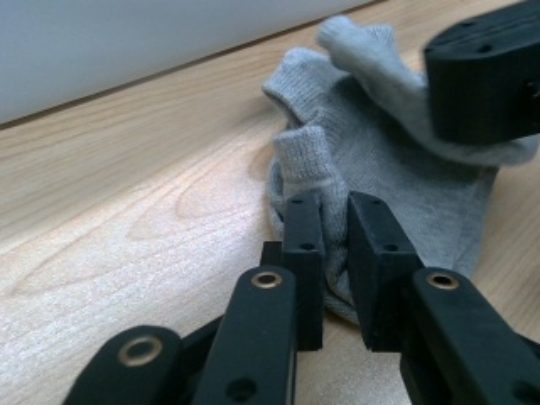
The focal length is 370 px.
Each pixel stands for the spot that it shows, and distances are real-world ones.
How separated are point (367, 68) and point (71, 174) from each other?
3.85 inches

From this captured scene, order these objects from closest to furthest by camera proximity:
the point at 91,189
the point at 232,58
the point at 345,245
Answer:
the point at 345,245 → the point at 91,189 → the point at 232,58

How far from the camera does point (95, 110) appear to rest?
140mm

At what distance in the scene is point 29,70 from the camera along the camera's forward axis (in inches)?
4.73

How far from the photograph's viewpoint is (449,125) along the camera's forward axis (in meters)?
0.078

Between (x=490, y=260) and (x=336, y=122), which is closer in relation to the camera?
(x=336, y=122)

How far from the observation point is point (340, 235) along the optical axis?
9.0cm

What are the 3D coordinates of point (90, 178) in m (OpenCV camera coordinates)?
(-0.058, -0.008, 0.123)

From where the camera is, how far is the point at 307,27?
0.194 metres

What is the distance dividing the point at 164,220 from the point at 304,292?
0.065 m

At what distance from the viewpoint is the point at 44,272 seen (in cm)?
10.4

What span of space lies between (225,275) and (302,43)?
131 millimetres

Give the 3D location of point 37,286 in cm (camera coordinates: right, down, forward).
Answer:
(-6.1, 2.2, 10.2)

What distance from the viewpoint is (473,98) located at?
0.072 metres

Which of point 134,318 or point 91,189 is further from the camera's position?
point 91,189

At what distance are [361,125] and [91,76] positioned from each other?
0.319 feet

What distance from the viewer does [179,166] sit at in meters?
0.131

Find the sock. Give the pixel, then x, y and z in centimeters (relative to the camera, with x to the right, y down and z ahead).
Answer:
[395,169], at (3.8, -1.0, 10.7)
